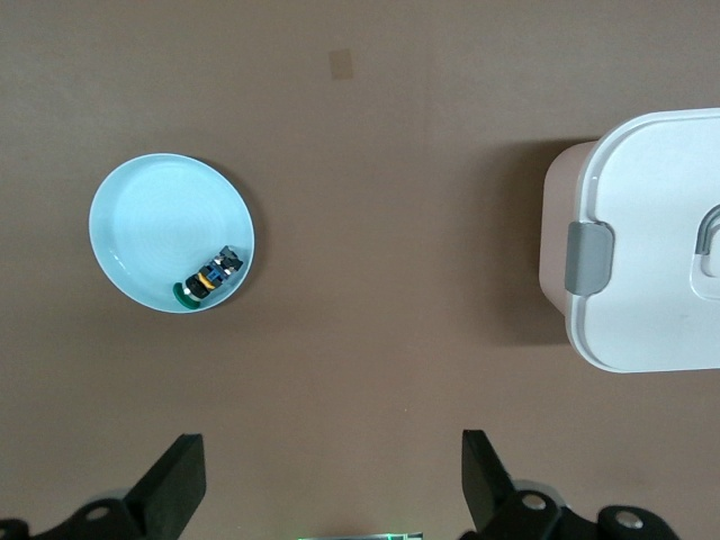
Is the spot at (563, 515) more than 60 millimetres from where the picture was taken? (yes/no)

Yes

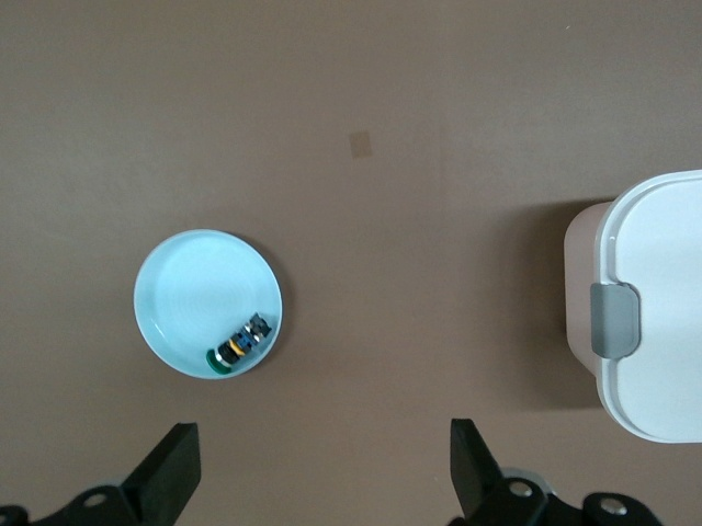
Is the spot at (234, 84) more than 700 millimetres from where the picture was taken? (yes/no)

No

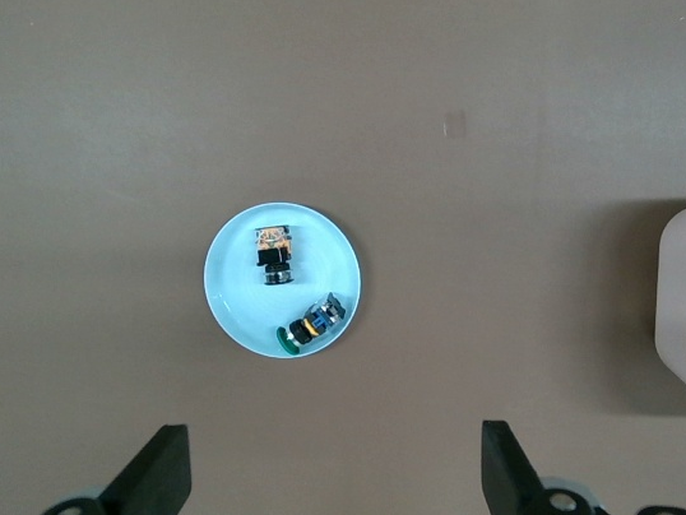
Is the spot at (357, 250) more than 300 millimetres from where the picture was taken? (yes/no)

Yes

